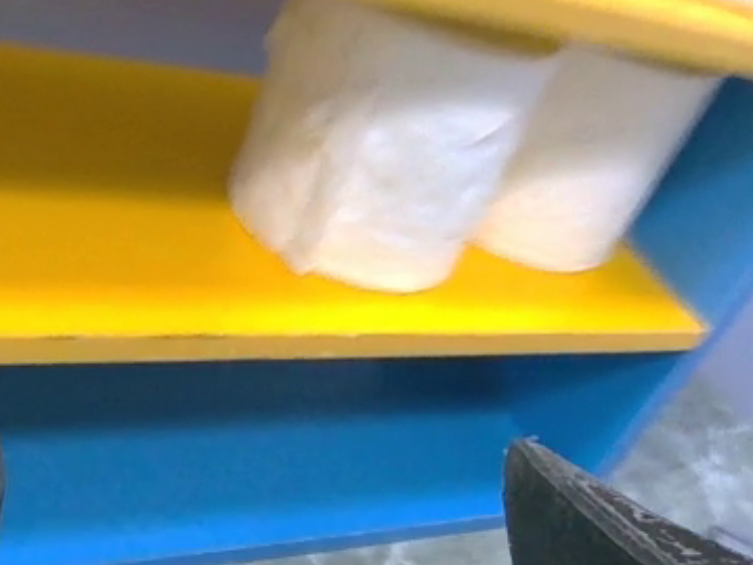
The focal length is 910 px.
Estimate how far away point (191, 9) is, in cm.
48.2
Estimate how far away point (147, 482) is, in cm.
42.5
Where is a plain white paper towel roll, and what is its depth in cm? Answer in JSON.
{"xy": [395, 103], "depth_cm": 30.5}
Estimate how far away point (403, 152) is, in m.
0.318
